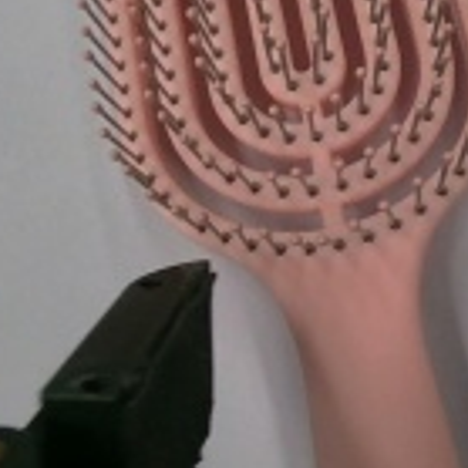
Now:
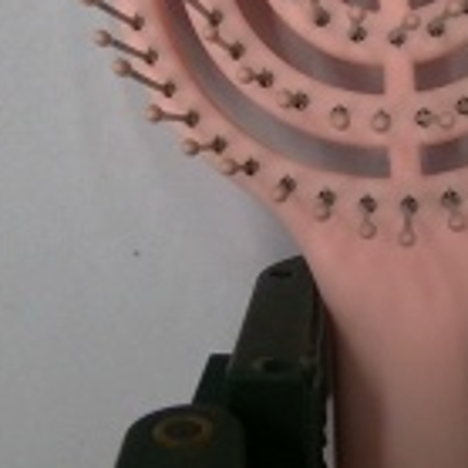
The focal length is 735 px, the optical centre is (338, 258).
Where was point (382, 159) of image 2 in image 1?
[317, 219]
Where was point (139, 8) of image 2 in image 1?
[140, 147]
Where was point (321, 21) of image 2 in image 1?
[264, 135]
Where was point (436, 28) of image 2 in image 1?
[342, 125]
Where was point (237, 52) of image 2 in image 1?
[210, 162]
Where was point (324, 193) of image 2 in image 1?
[278, 246]
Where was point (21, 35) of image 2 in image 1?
[61, 186]
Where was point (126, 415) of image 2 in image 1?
out of view
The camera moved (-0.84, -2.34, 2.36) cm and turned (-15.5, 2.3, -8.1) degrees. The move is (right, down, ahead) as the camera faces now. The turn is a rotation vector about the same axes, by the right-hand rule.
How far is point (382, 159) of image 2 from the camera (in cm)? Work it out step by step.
Same point in image 1: (317, 219)
Lens distortion: small
Without the rotation = (317, 219) rotated by (15.5, -2.3, 8.1) degrees = (306, 7)
Disparity in y = 7 − 159 = -152 px
Pixels from centre = 7 − 258 = -251 px
Depth = (focal length × move down − pixels from centre × move ahead) / disparity = (735 × (-2.34) − (-251) × 2.36) / (-152) = (-1719.9 − (-592.36)) / (-152) = -1127.54 / (-152) = 7.4 cm
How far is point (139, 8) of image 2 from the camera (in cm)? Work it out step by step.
Same point in image 1: (140, 147)
Lens distortion: small
Without the rotation = (140, 147) rotated by (15.5, -2.3, 8.1) degrees = (123, -106)
Disparity in y = -106 − 8 = -114 px
Pixels from centre = -106 − 258 = -364 px
Depth = (focal length × move down − pixels from centre × move ahead) / disparity = (735 × (-2.34) − (-364) × 2.36) / (-114) = (-1719.9 − (-859.04)) / (-114) = -860.86 / (-114) = 7.6 cm
